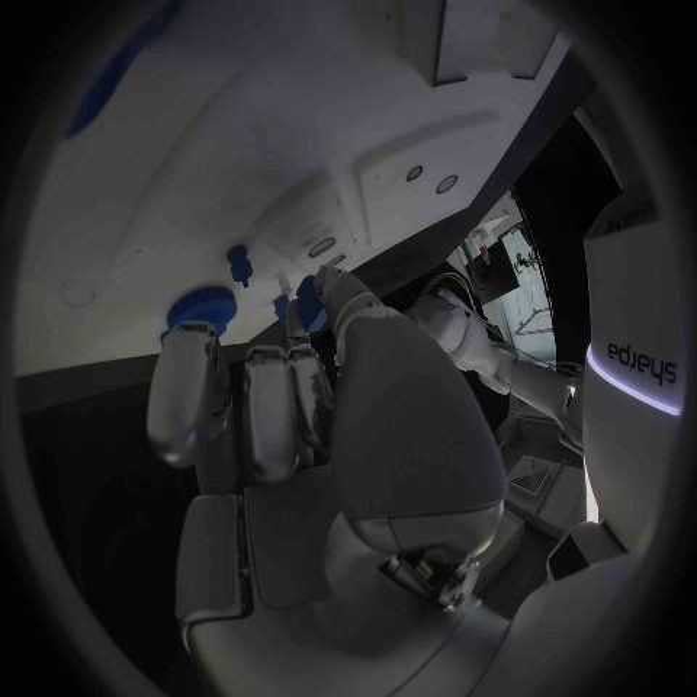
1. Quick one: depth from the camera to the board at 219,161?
5.8 cm.
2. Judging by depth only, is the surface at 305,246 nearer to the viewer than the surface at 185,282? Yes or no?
No.
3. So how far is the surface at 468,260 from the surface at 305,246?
162.6 cm.
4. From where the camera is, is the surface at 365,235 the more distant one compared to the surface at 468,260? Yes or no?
No.
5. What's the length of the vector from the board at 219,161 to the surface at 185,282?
7.9 cm.
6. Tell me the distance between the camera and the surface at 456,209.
20.7 cm.
